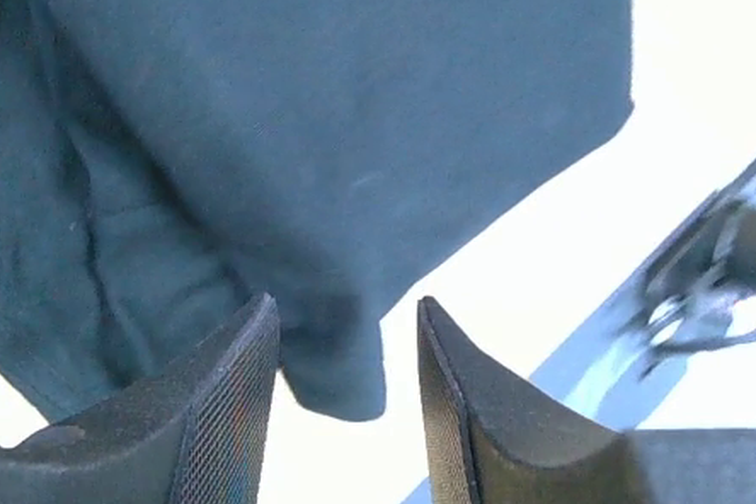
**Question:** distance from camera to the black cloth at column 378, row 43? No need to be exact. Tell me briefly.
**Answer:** 21 centimeters.

